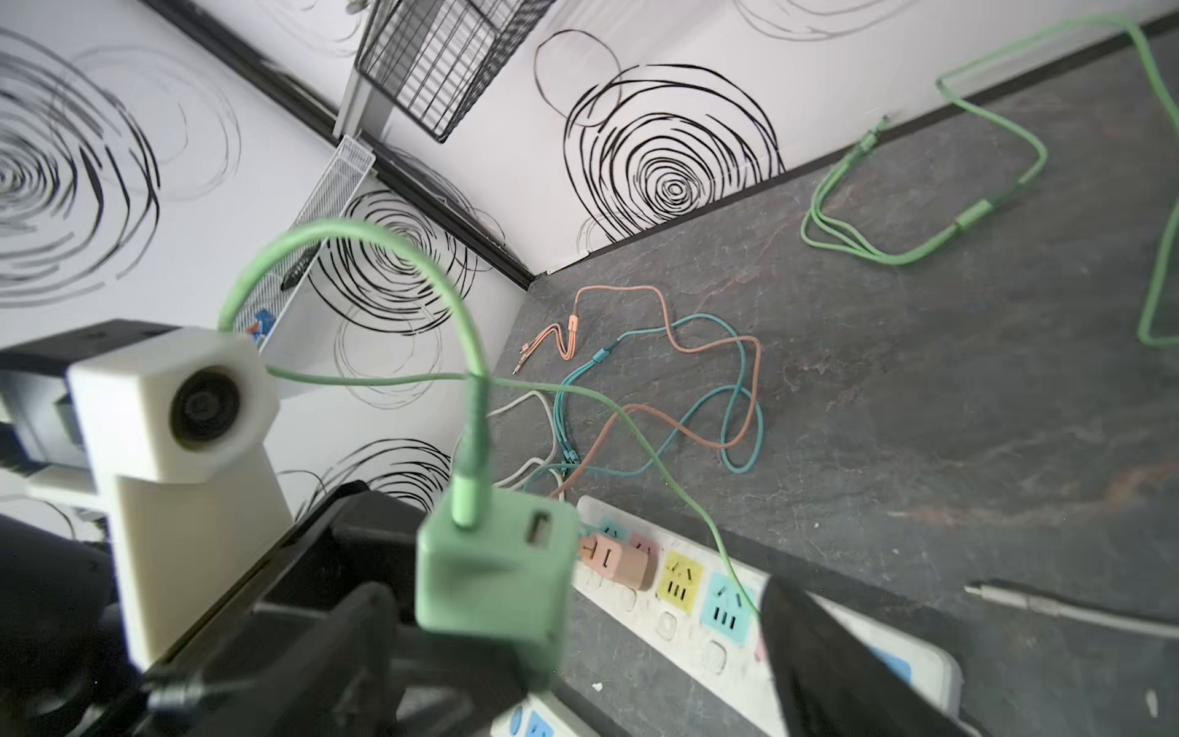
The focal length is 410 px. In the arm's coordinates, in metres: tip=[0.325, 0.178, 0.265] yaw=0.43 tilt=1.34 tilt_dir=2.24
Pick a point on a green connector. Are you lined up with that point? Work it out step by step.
Green connector: at (493, 569)
Spot straight below the gripper: (905, 707)
Offset right in the image ≈ -0.013 m
Offset up in the image ≈ 0.007 m
Image right, in the arm's axes = (cos(yaw), sin(yaw)) = (cos(0.43), sin(0.43)) = (0.909, 0.417)
Image up, in the arm's axes = (-sin(yaw), cos(yaw)) = (-0.417, 0.909)
Move = offset right × image right + offset up × image up = -0.013 × (0.909, 0.417) + 0.007 × (-0.417, 0.909) = (-0.015, 0.001) m
New position = tip + move = (0.325, 0.178) + (-0.015, 0.001) = (0.310, 0.179) m
Length of the move = √((-0.015)² + 0.001²) = 0.015 m
Lined up (within 0.02 m)? 0.015 < 0.02, so yes
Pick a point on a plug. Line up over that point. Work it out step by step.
Plug: at (611, 559)
Spot straight below the gripper: (905, 707)
Offset right in the image ≈ -0.136 m
Offset up in the image ≈ 0.092 m
Image right, in the arm's axes = (cos(yaw), sin(yaw)) = (cos(0.43), sin(0.43)) = (0.909, 0.417)
Image up, in the arm's axes = (-sin(yaw), cos(yaw)) = (-0.417, 0.909)
Move = offset right × image right + offset up × image up = -0.136 × (0.909, 0.417) + 0.092 × (-0.417, 0.909) = (-0.162, 0.027) m
New position = tip + move = (0.325, 0.178) + (-0.162, 0.027) = (0.163, 0.205) m
Length of the move = √((-0.162)² + 0.027²) = 0.164 m
Lined up before moving (within 0.02 m)? 0.164 ≥ 0.02, so no
